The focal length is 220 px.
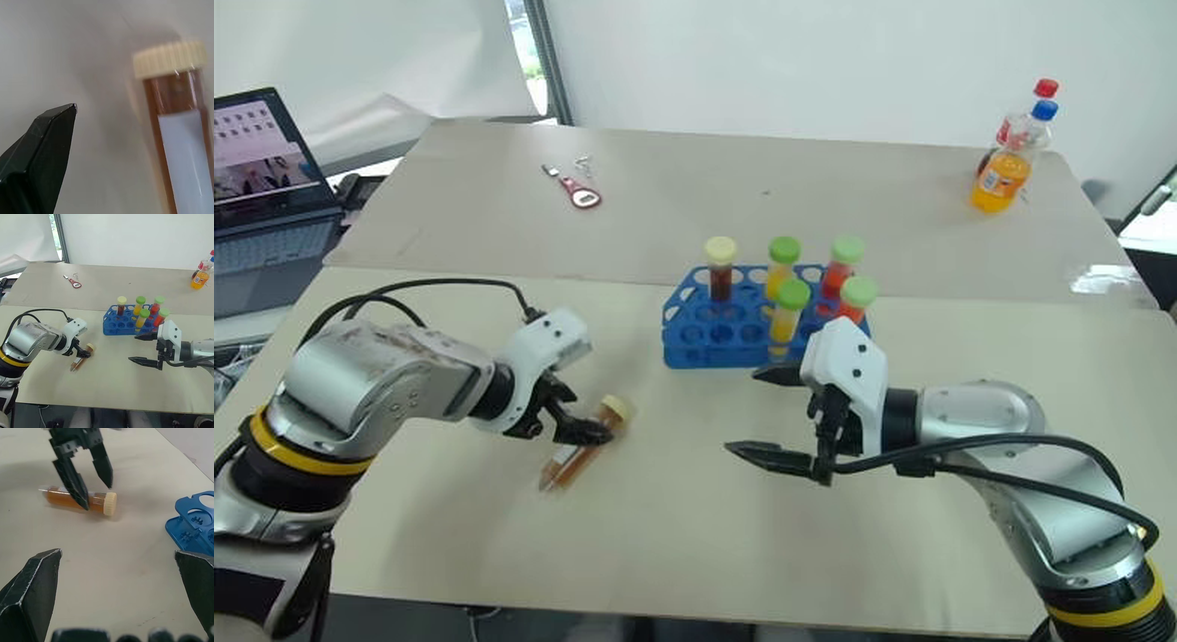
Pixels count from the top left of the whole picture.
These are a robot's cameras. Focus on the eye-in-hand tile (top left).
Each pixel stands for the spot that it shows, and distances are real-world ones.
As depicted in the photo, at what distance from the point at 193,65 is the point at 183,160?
4.3 cm

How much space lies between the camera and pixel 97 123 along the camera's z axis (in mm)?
121

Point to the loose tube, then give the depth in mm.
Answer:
(184, 149), 94 mm

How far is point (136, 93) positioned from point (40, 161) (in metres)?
0.07

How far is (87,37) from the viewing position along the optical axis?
0.12 meters

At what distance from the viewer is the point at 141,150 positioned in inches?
4.86

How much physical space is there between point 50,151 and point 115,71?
64 mm

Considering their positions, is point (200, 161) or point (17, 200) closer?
point (17, 200)

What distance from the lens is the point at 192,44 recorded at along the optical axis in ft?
0.30

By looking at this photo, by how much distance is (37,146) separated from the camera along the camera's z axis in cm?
6.8

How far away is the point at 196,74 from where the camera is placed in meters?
0.09

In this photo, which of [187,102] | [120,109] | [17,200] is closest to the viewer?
[17,200]

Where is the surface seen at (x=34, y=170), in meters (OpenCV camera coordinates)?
(-0.021, 0.018, 0.065)

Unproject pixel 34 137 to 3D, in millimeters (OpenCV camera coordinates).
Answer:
(-22, 9, 70)

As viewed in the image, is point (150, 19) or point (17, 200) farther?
point (150, 19)

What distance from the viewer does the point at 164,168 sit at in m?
0.10

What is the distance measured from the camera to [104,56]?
120mm

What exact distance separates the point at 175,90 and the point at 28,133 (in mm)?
61
